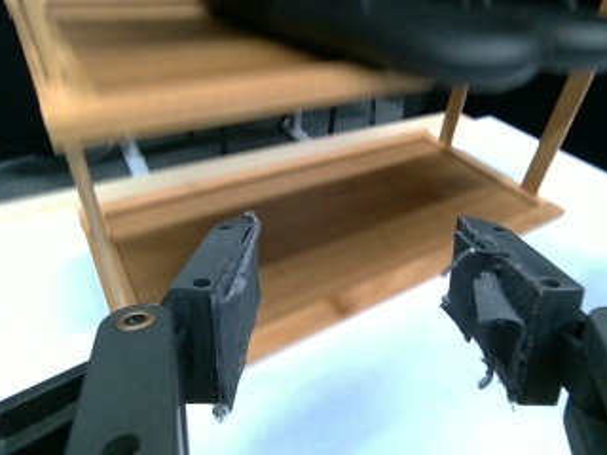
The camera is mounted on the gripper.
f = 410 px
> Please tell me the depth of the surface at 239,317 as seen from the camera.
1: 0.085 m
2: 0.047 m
1
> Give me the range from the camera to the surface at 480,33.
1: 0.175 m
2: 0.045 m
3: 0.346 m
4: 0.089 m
1
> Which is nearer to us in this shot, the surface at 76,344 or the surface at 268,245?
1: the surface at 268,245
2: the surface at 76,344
2
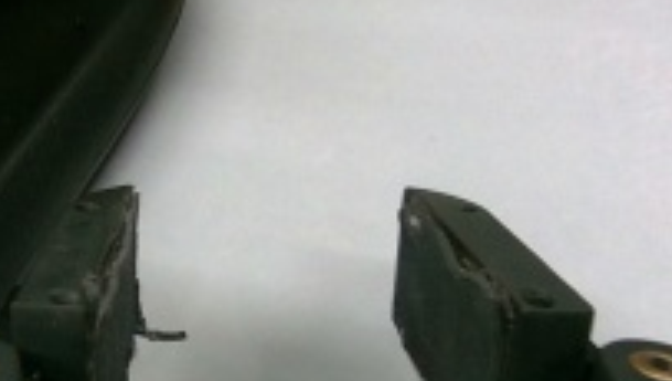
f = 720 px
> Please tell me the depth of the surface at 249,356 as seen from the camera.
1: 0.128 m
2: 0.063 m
1
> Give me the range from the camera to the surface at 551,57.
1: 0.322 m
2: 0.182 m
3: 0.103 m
2
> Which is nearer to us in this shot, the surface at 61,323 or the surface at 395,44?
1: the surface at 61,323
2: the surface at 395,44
1
